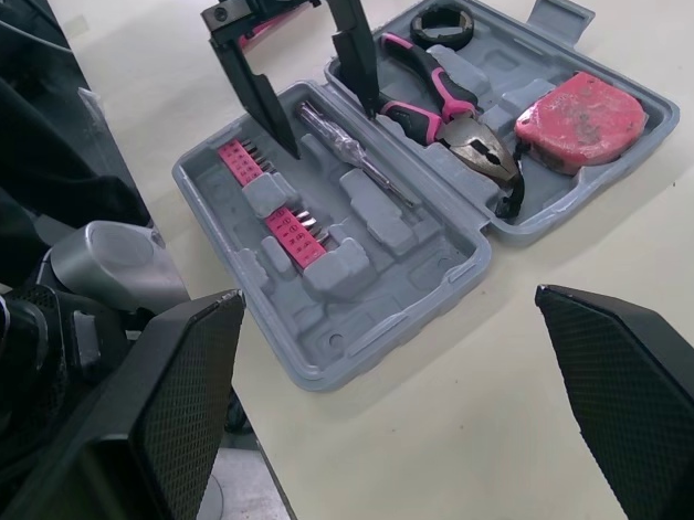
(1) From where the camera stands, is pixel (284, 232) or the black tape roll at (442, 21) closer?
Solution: Pixel (284, 232), it seems.
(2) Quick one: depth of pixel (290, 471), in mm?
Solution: 207 mm, roughly.
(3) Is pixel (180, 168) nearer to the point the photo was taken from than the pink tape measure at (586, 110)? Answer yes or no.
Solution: no
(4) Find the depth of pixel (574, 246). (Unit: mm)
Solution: 229 mm.
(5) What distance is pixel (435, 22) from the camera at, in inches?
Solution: The depth is 12.9 in.
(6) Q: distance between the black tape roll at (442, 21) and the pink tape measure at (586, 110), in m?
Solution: Roughly 0.144 m in a straight line.
